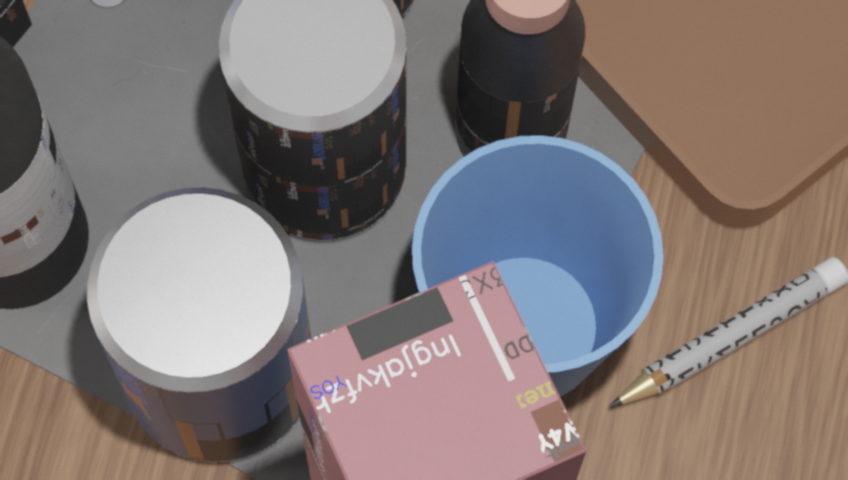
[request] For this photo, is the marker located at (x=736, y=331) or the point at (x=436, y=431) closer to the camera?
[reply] the point at (x=436, y=431)
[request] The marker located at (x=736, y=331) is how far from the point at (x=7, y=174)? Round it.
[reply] 29 centimeters
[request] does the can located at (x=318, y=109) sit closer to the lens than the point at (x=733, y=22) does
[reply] yes
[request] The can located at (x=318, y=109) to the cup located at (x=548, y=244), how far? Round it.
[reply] 14 centimeters
